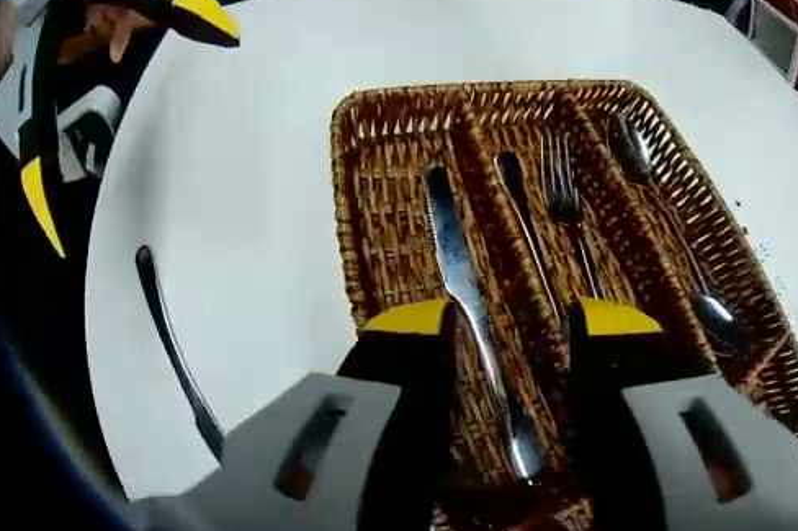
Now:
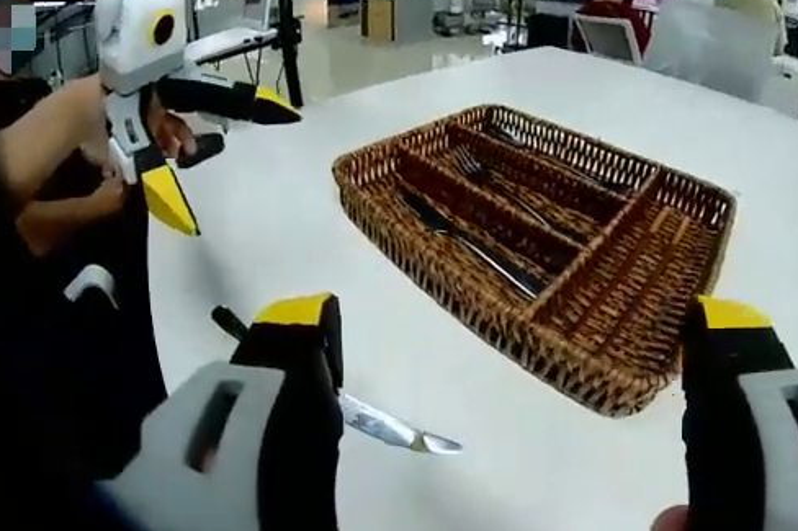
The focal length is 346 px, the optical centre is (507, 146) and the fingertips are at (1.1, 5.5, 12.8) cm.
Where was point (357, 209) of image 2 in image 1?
[343, 190]
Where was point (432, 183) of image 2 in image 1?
[473, 188]
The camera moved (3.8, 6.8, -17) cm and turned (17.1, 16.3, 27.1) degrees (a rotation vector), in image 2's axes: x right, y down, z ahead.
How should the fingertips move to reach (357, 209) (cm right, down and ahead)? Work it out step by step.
In image 1: (343, 190)
Lens distortion: small
Corrected for the turn = (343, 190) rotated by (-17.1, -16.3, -27.1) degrees = (252, 450)
Parallax in y = 450 - 209 = 241 px
Pixels from centre = 450 - 146 = 304 px
Depth = (focal length × move down - pixels from centre × move ahead) / parallax = (346 × 6.8 - 304 × (-17)) / 241 = (2352.8 - (-5168)) / 241 = 7520.8 / 241 = 31.2 cm
Right of the camera ≈ -14.8 cm
Down from the camera ≈ 6.3 cm
Offset = (right, down, depth) - fingertips = (-14.8, 6.3, 31.2) - (1.1, 5.5, 12.8) = (-15.9, 0.8, 18.4) cm
Between the fingers? no
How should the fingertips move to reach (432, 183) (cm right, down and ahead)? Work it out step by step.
In image 1: (473, 188)
Lens distortion: small
Corrected for the turn = (473, 188) rotated by (-17.1, -16.3, -27.1) degrees = (417, 342)
Parallax in y = 342 - 183 = 159 px
Pixels from centre = 342 - 146 = 196 px
Depth = (focal length × move down - pixels from centre × move ahead) / parallax = (346 × 6.8 - 196 × (-17)) / 159 = (2352.8 - (-3332)) / 159 = 5684.8 / 159 = 35.8 cm
Right of the camera ≈ -7.9 cm
Down from the camera ≈ 4.0 cm
Offset = (right, down, depth) - fingertips = (-7.9, 4.0, 35.8) - (1.1, 5.5, 12.8) = (-9.0, -1.5, 23.0) cm
Between the fingers? no
